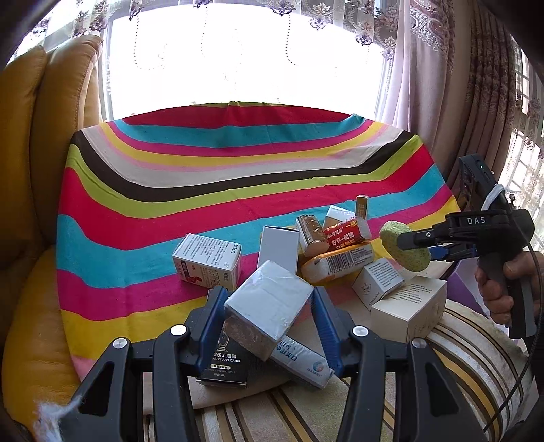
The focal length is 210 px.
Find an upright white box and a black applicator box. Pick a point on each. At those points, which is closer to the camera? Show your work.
Upright white box: pixel (278, 248), depth: about 19.1 cm
Black applicator box: pixel (225, 364), depth: about 12.8 cm
Compare the depths: 12.8 < 19.1
Closer: black applicator box
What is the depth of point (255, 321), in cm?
9.1
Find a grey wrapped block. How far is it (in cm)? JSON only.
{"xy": [268, 306], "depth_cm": 9.9}
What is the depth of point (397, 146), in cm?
50.7
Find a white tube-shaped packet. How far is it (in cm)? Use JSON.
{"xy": [301, 360], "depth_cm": 14.0}
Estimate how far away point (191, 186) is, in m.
0.390
